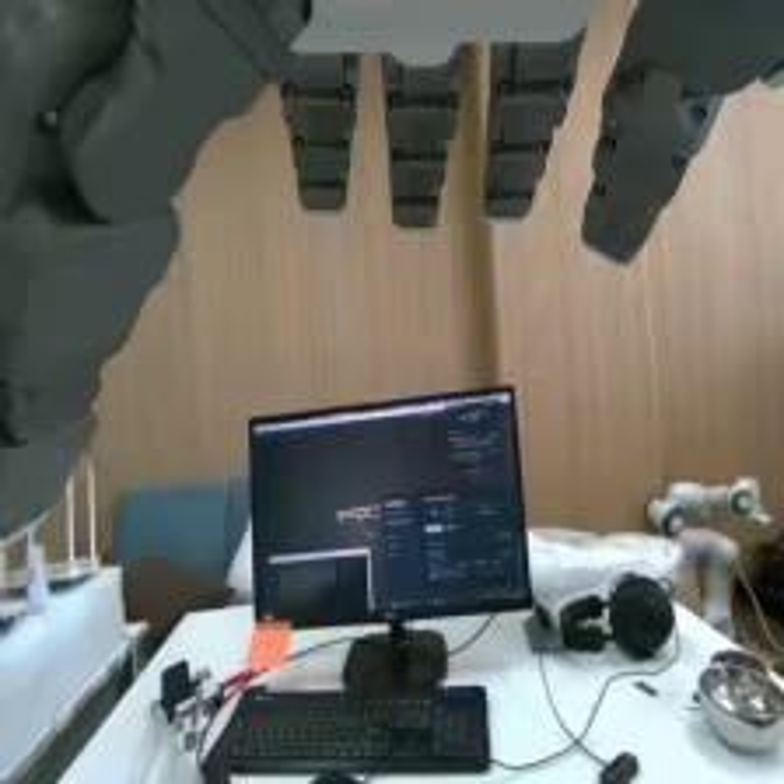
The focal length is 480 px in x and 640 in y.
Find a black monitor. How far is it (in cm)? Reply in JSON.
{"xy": [397, 512], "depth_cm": 94.8}
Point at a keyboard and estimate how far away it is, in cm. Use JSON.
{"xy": [442, 729], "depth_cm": 75.5}
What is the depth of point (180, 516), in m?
2.305
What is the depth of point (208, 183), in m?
2.638
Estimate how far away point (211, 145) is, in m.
2.642
